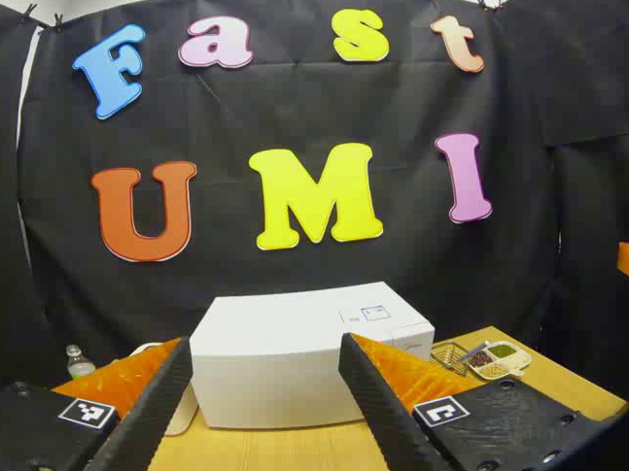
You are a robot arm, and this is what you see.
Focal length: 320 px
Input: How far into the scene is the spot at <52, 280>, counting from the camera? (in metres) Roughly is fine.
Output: 0.63 m, roughly.
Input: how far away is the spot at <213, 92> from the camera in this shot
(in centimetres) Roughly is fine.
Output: It's about 71 cm away.
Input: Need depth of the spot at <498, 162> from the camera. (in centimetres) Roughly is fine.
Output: 82 cm from the camera.
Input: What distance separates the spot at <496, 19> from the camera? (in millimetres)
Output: The depth is 775 mm.
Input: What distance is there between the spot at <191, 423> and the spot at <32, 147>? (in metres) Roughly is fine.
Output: It's about 0.89 m.
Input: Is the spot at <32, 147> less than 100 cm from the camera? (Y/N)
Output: Y
